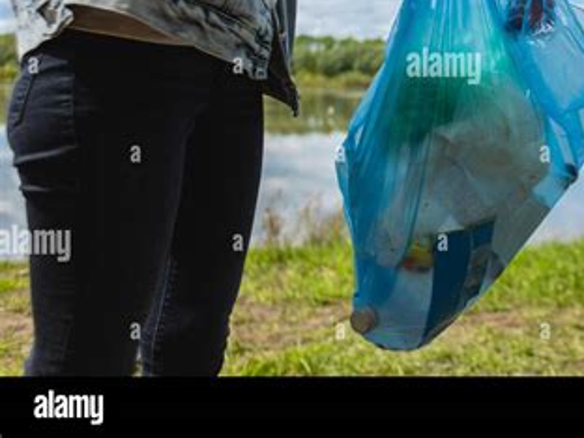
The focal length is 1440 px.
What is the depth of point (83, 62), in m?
1.551
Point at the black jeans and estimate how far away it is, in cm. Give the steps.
Pixel: (135, 203)
Edge pixels: (131, 42), (146, 371)
Span in pixels = √((146 − 131)² + (371 − 42)²) = 329 px
Real span ≈ 36.2 cm
Depth = focal length × real span / span in pixels = 1440 × 36.2 / 329 = 158.4 cm
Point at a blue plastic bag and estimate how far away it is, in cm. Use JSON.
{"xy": [468, 126], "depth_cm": 181.6}
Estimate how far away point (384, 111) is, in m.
1.842
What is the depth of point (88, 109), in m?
1.545
